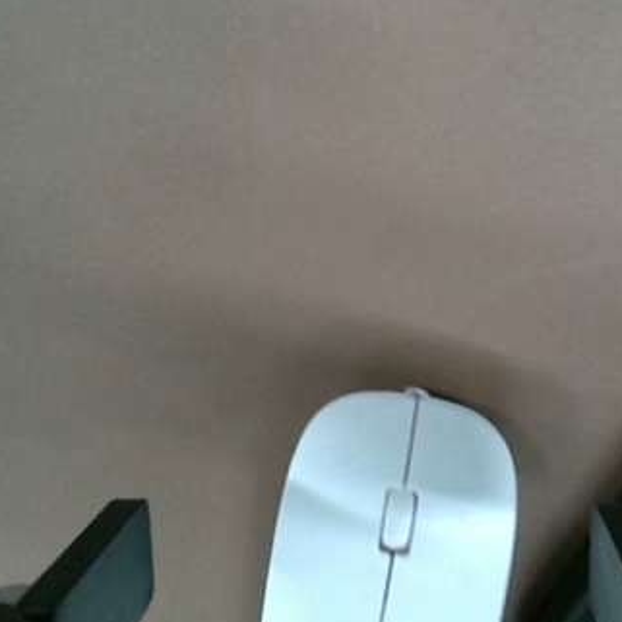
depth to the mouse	17 cm
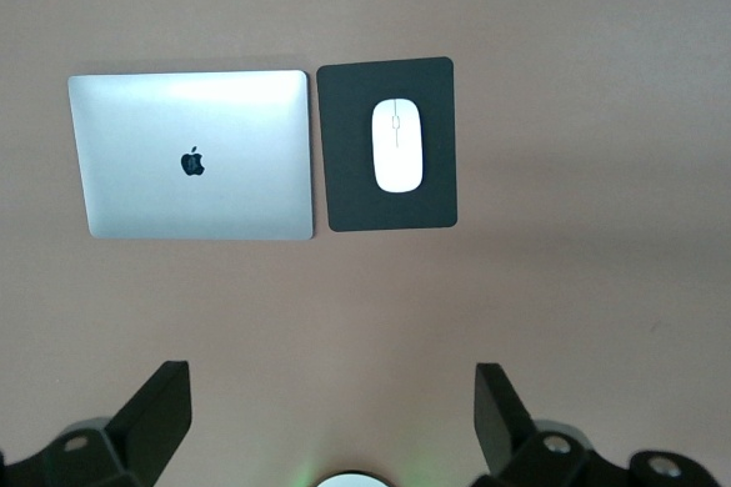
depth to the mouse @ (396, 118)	57 cm
